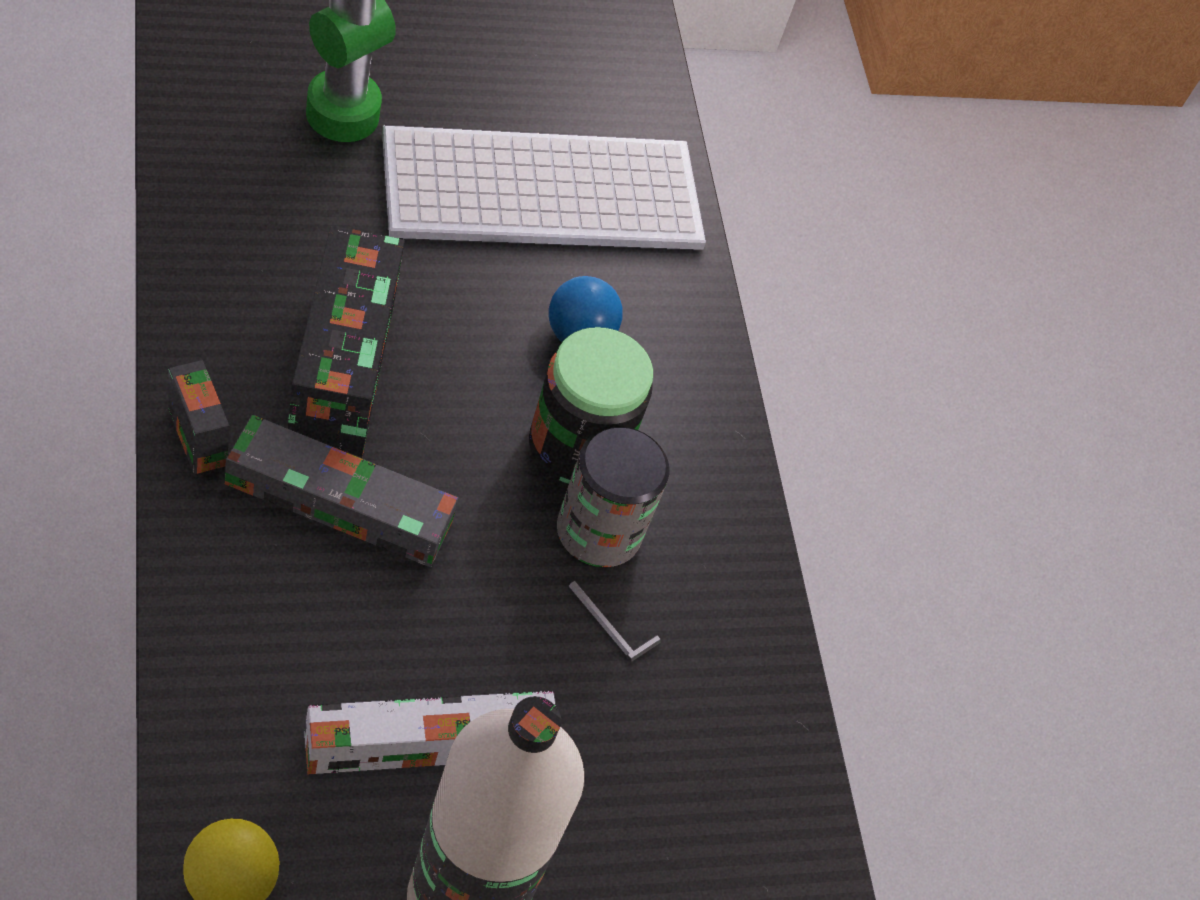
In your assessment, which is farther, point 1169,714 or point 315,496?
point 1169,714

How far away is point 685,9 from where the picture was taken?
116.43 inches

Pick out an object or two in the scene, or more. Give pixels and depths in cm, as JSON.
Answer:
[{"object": "ball", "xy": [231, 862], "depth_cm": 124.8}, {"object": "box", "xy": [340, 490], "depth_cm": 146.0}]

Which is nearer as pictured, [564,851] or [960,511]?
[564,851]

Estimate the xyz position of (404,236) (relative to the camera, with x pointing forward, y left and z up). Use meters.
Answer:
(1.665, 0.180, 0.197)

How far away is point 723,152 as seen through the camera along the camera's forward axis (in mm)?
2919

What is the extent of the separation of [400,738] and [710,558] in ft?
1.106

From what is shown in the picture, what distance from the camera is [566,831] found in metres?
1.379

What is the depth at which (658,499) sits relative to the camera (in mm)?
1452

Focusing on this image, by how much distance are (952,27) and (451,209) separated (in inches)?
60.36

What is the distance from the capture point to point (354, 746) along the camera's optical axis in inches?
52.49

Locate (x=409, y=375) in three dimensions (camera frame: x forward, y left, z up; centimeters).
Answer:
(158.5, 16.7, 6.5)

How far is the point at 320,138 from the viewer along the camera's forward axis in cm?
171.6

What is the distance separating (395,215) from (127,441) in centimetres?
88.5

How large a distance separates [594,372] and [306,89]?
0.484 meters

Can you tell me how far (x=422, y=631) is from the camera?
144.9cm

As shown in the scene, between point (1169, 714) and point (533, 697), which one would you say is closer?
point (533, 697)

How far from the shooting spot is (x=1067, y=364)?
9.228 feet
